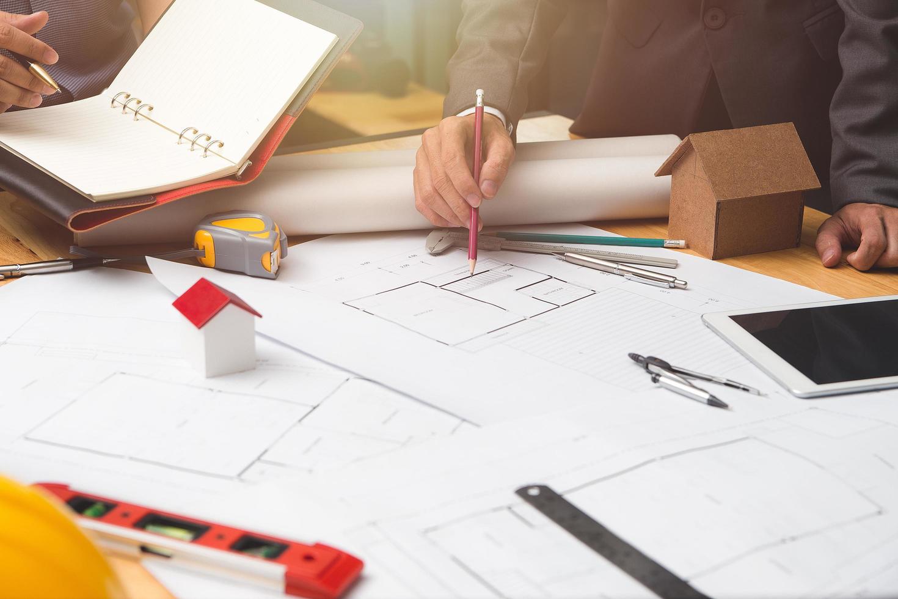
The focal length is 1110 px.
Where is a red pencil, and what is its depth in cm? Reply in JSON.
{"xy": [477, 180], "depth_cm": 105.3}
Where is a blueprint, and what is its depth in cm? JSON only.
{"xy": [496, 323], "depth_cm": 92.5}
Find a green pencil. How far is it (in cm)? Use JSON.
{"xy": [591, 240], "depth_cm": 108.2}
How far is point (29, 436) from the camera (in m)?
0.77
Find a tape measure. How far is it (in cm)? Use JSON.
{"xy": [225, 244], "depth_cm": 100.0}
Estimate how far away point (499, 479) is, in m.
0.73
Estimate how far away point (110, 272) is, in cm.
99.8
